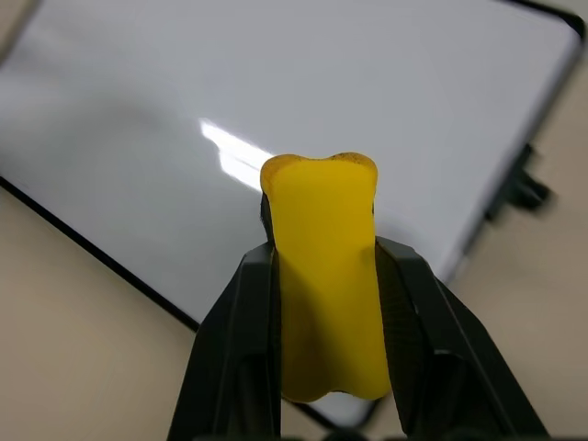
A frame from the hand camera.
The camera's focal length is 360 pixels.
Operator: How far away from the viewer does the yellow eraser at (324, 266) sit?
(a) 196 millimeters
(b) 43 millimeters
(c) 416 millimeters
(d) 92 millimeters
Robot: (d) 92 millimeters
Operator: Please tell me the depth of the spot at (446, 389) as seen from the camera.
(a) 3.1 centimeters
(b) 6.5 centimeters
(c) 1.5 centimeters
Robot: (b) 6.5 centimeters
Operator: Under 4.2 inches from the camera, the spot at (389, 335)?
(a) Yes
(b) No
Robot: (a) Yes
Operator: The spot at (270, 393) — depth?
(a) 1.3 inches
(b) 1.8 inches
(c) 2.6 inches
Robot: (c) 2.6 inches
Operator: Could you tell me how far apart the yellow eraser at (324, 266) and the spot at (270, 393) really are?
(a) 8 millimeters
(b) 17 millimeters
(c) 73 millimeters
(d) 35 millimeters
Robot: (d) 35 millimeters
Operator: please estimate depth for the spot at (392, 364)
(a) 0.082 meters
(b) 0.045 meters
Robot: (a) 0.082 meters
